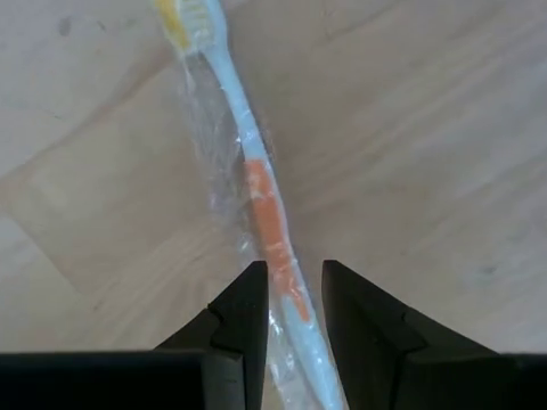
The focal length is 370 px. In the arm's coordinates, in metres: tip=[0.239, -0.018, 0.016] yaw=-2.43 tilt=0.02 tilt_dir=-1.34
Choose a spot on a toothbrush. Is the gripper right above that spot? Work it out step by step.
Toothbrush: pixel (205, 29)
Where the gripper would land: (286, 241)
Gap right in the picture ≈ -0.025 m
Gap up in the picture ≈ 0.069 m
Picture right, in the arm's axes = (cos(yaw), sin(yaw)) = (cos(-2.43), sin(-2.43)) = (-0.757, -0.653)
Picture up, in the arm's axes = (-sin(yaw), cos(yaw)) = (0.653, -0.757)
Move = gap right * picture right + gap up * picture up = -0.025 * (-0.757, -0.653) + 0.069 * (0.653, -0.757) = (0.064, -0.036) m
New position = tip + move = (0.239, -0.018) + (0.064, -0.036) = (0.303, -0.054) m
Distance to move = sqrt(0.064^2 + (-0.036)^2) = 0.073 m
Lined up (within 0.02 m)? 0.073 >= 0.02, so no
